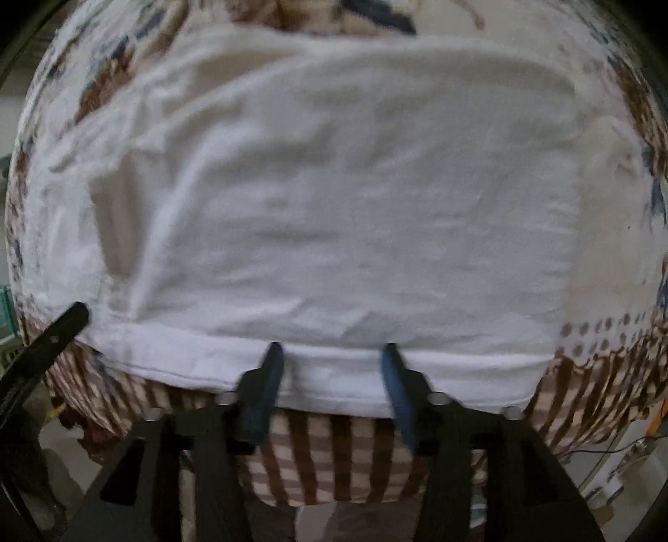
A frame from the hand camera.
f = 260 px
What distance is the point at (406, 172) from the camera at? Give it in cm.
9.9 centimetres
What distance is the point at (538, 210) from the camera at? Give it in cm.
9.1 centimetres
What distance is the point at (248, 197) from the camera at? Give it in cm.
10.8 centimetres
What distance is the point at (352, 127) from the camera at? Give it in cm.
9.5 centimetres
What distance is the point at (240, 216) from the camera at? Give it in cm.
11.0 centimetres
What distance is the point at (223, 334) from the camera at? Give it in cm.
12.7 centimetres
